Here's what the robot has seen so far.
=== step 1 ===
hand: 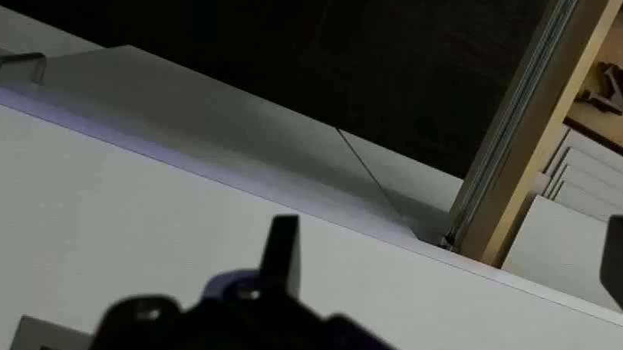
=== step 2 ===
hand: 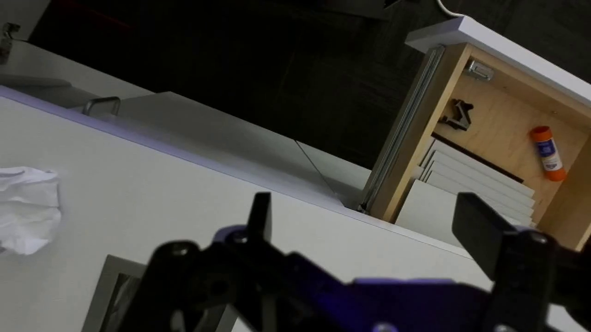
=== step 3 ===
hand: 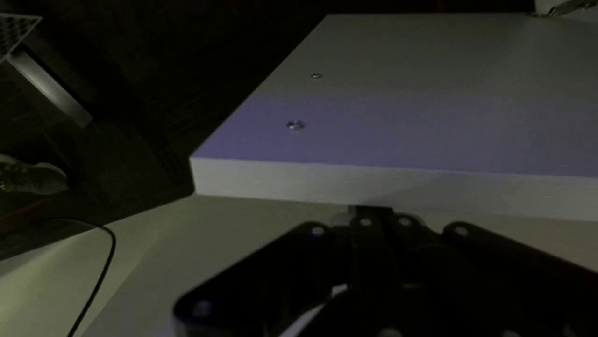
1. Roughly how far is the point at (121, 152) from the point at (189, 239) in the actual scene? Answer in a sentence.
I'd say 0.813 metres.
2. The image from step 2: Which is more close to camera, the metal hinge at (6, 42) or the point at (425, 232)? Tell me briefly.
The point at (425, 232), by the look of it.
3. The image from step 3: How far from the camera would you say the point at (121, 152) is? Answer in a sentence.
That's 1.197 metres.
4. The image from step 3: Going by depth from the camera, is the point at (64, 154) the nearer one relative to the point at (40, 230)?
Yes.
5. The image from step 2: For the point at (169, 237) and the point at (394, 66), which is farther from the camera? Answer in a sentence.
My answer is the point at (394, 66).
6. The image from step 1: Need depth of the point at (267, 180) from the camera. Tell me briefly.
Roughly 0.459 metres from the viewpoint.
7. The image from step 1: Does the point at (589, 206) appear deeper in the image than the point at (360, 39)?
No.
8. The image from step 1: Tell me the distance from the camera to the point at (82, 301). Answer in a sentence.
It's about 0.387 metres away.
